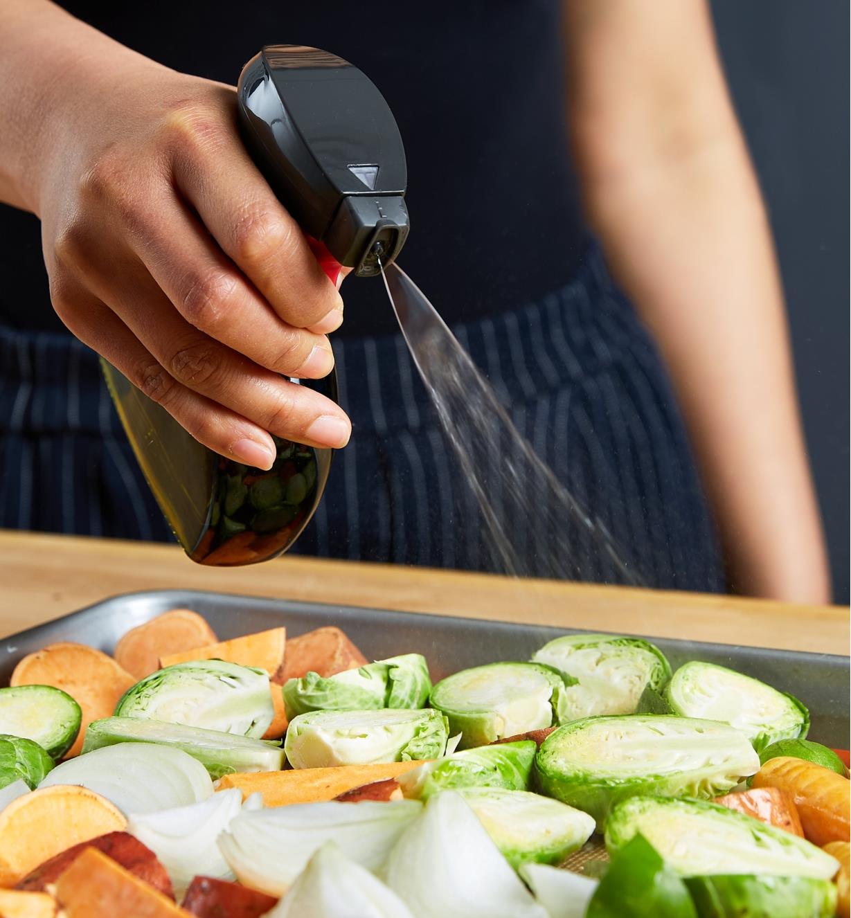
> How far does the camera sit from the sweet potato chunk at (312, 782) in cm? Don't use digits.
Forty-one centimetres.
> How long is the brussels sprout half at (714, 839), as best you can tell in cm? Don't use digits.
Six centimetres.
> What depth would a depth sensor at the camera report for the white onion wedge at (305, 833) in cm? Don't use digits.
Thirty-five centimetres.
